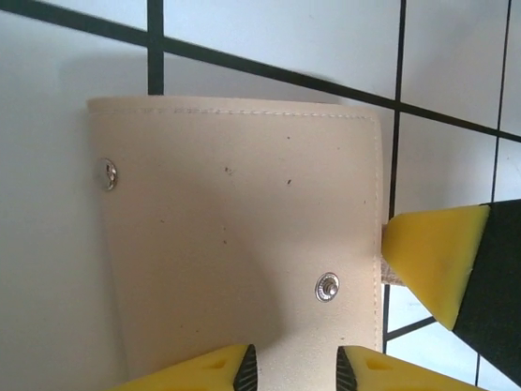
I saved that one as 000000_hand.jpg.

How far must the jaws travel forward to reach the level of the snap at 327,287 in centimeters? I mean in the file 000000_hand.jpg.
2.8 cm ahead.
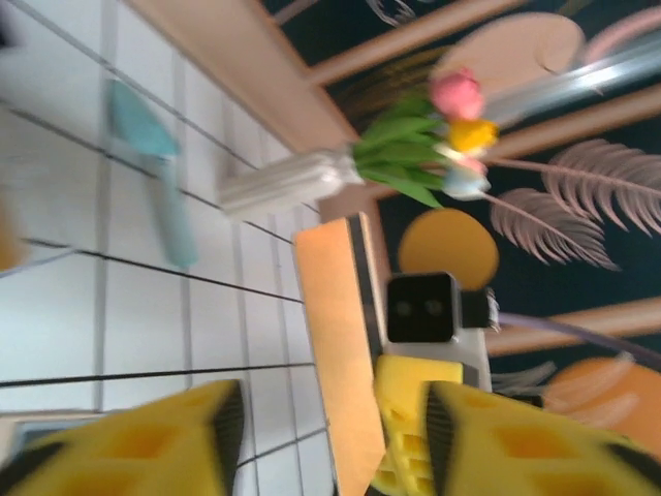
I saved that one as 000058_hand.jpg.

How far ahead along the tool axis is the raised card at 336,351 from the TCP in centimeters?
About 3.9 cm.
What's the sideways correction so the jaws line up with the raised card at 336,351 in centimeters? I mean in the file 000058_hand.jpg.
Probably 0.1 cm right.
